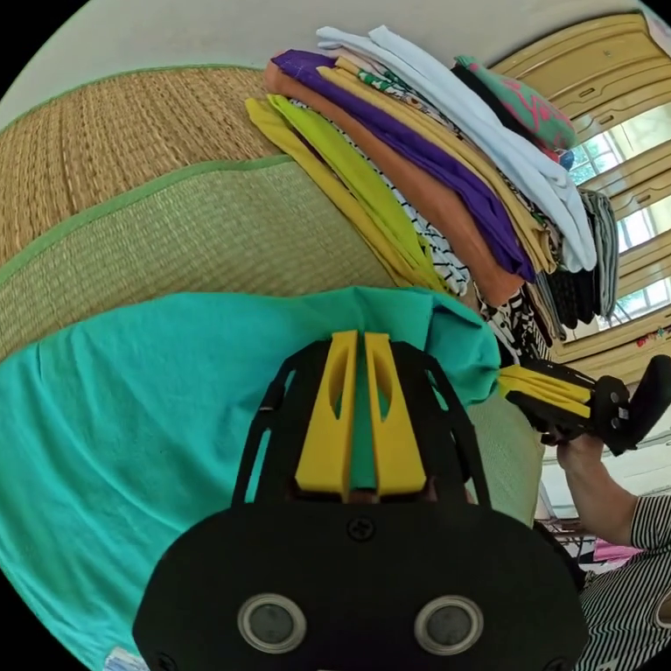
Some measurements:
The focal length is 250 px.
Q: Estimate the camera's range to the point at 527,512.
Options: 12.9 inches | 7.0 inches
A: 12.9 inches
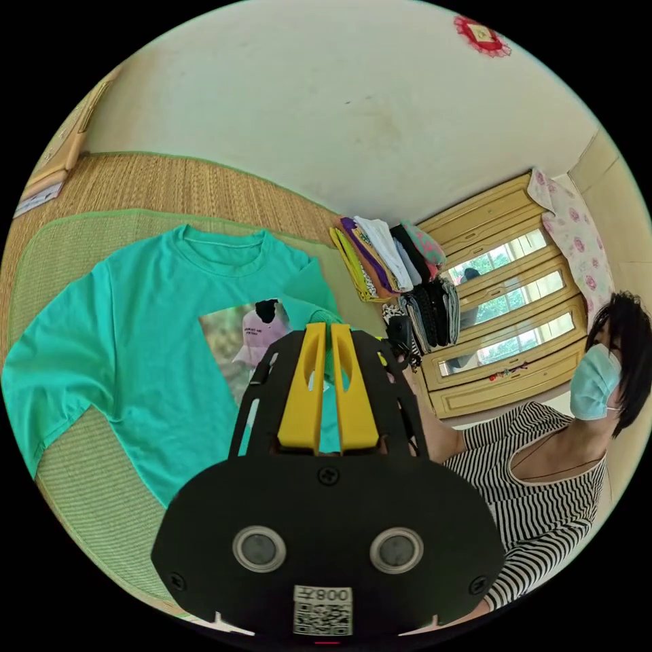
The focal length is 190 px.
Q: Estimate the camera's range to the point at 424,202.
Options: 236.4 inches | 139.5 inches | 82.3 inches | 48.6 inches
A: 48.6 inches
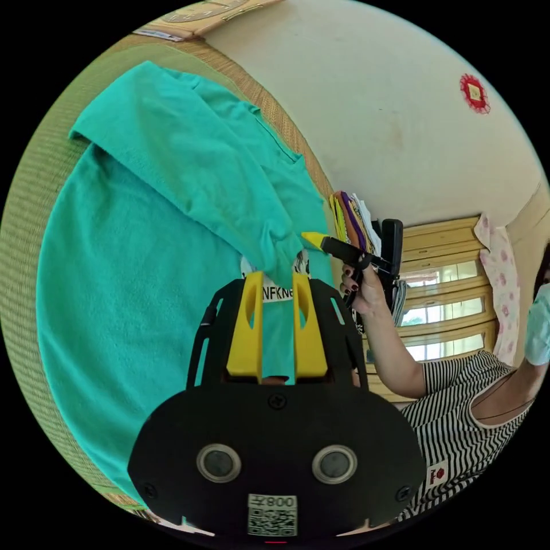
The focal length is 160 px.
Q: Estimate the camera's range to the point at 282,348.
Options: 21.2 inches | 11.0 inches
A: 11.0 inches
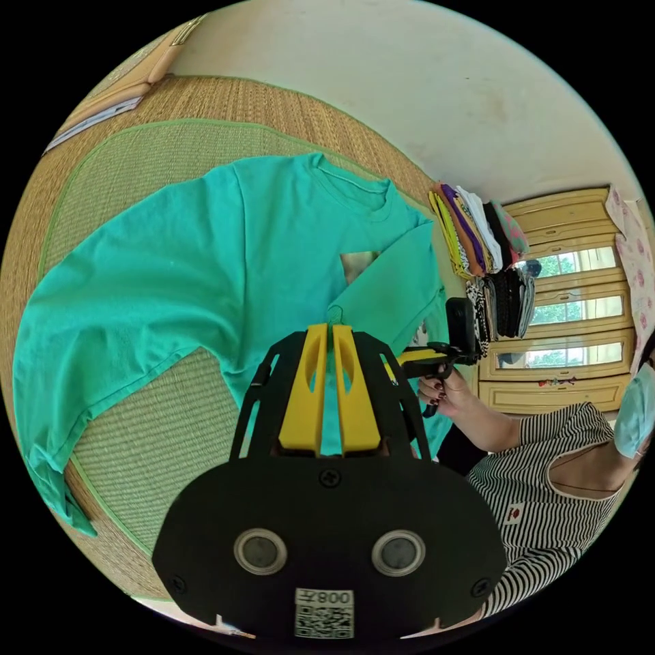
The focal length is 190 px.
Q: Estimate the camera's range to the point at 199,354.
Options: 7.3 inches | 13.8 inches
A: 7.3 inches
